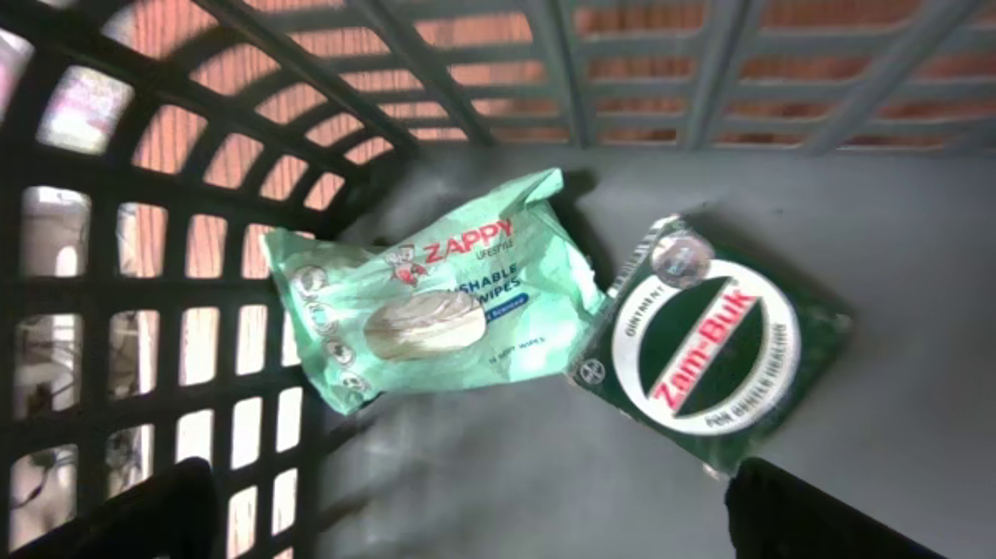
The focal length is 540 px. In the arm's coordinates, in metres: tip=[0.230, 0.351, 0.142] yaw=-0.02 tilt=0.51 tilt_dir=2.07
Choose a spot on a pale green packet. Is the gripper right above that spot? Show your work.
Pale green packet: pixel (460, 310)
Going straight down, the gripper lands at: (548, 382)
Offset right in the picture ~ -0.026 m
Offset up in the picture ~ 0.028 m
Picture right, in the arm's axes = (cos(yaw), sin(yaw)) = (cos(-0.02), sin(-0.02)) = (1.000, -0.020)
Picture up, in the arm's axes = (-sin(yaw), cos(yaw)) = (0.020, 1.000)
Move = offset right * picture right + offset up * picture up = -0.026 * (1.000, -0.020) + 0.028 * (0.020, 1.000) = (-0.025, 0.029) m
Target = tip + move = (0.230, 0.351) + (-0.025, 0.029) = (0.205, 0.380) m
Length of the move = sqrt((-0.025)**2 + 0.029**2) = 0.038 m
Lined up (within 0.02 m)? 0.038 >= 0.02, so no
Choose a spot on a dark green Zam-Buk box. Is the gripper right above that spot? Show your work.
Dark green Zam-Buk box: pixel (717, 338)
Going straight down, the gripper lands at: (548, 382)
Offset right in the picture ~ 0.057 m
Offset up in the picture ~ 0.021 m
Picture right, in the arm's axes = (cos(yaw), sin(yaw)) = (cos(-0.02), sin(-0.02)) = (1.000, -0.020)
Picture up, in the arm's axes = (-sin(yaw), cos(yaw)) = (0.020, 1.000)
Move = offset right * picture right + offset up * picture up = 0.057 * (1.000, -0.020) + 0.021 * (0.020, 1.000) = (0.057, 0.020) m
Target = tip + move = (0.230, 0.351) + (0.057, 0.020) = (0.287, 0.371) m
Length of the move = sqrt(0.057**2 + 0.020**2) = 0.060 m
Lined up (within 0.02 m)? 0.060 >= 0.02, so no
